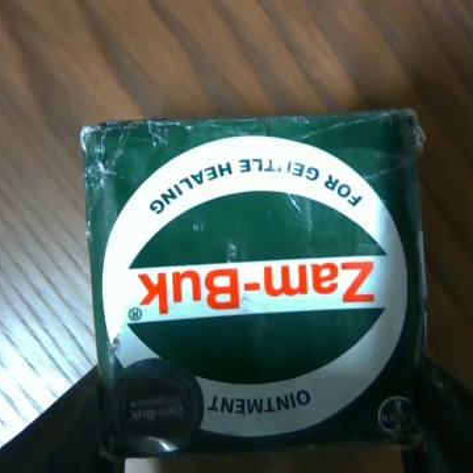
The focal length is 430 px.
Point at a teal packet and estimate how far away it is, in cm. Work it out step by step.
Pixel: (255, 235)
Endpoints: (93, 290), (425, 277)
Apparent size = sqrt((425 - 93)**2 + (290 - 277)**2) = 332 px
Actual size ~ 5.7 cm
Depth = focal length * actual size / apparent size = 430 * 5.7 / 332 = 7.4 cm
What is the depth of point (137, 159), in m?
0.072
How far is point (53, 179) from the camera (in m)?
0.100
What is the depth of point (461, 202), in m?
0.105
